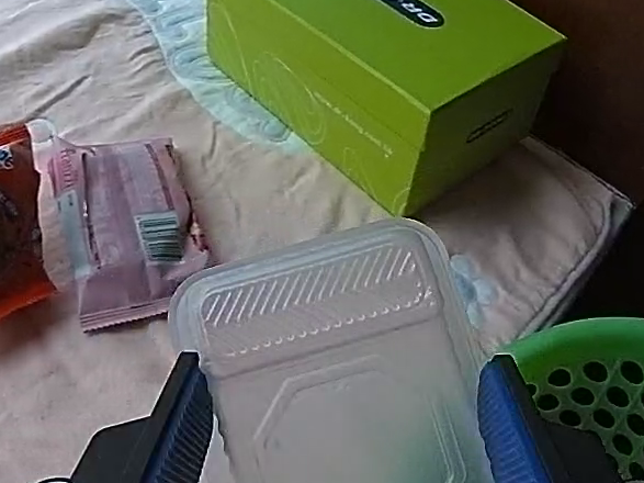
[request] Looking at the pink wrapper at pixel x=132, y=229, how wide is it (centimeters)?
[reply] 7.0 cm
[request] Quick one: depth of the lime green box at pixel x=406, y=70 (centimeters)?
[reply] 36.2 cm
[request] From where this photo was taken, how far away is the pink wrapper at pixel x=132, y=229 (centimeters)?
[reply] 33.8 cm
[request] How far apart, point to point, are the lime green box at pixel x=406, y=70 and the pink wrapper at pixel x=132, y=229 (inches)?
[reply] 6.6 in
